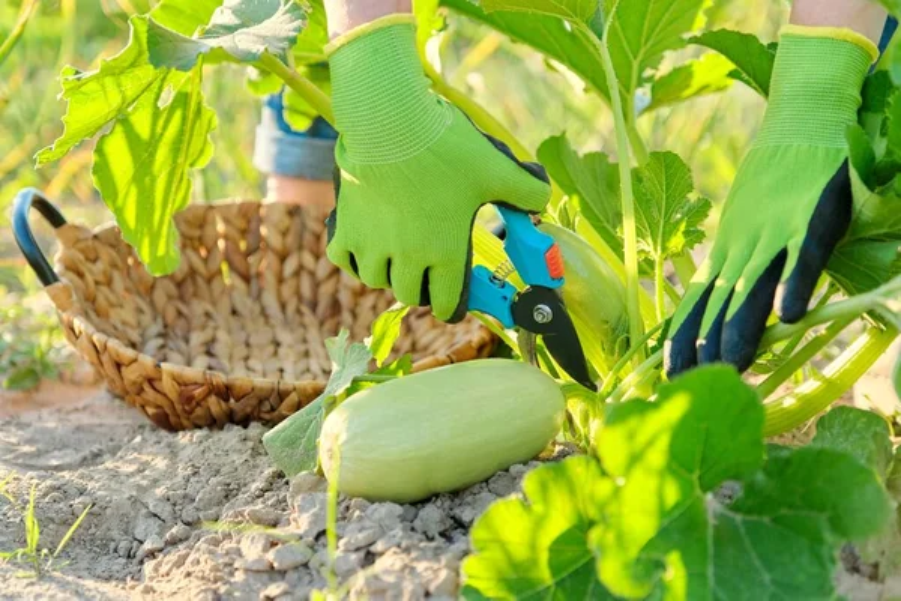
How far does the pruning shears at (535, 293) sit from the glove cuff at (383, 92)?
17.0 centimeters
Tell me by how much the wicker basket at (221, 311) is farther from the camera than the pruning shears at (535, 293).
47.1 centimeters
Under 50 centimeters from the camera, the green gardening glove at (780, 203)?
no
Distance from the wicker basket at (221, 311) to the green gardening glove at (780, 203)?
68.5 centimeters
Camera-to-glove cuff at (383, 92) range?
112.6 centimeters
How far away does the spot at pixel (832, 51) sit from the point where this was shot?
111.5 centimeters
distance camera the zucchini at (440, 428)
109.2 centimeters
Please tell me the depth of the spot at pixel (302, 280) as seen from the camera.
163.0 centimeters
